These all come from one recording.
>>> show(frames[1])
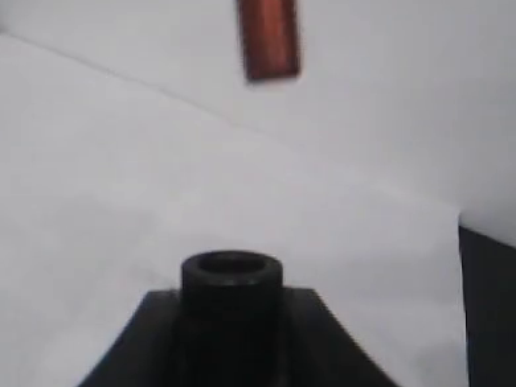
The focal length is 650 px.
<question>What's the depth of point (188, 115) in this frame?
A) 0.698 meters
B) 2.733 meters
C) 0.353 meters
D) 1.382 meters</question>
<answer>A)</answer>
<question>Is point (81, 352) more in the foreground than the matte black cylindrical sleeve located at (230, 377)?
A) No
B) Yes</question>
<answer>A)</answer>
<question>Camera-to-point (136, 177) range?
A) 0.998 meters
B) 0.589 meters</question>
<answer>B)</answer>
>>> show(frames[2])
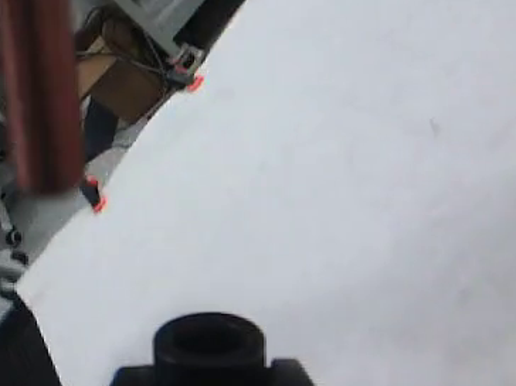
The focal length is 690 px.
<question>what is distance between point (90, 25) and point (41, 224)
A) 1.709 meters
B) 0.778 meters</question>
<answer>B)</answer>
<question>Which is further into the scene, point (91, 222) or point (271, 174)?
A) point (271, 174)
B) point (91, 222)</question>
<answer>B)</answer>
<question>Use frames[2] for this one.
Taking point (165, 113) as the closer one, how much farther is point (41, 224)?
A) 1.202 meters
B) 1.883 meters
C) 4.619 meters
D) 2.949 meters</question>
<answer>B)</answer>
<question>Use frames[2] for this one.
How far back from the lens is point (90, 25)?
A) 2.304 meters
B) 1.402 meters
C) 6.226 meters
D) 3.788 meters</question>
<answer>A)</answer>
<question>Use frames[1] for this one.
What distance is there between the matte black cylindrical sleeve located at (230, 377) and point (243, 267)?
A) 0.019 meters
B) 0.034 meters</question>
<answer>A)</answer>
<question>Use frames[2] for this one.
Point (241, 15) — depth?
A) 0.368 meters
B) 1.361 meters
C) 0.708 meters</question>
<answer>C)</answer>
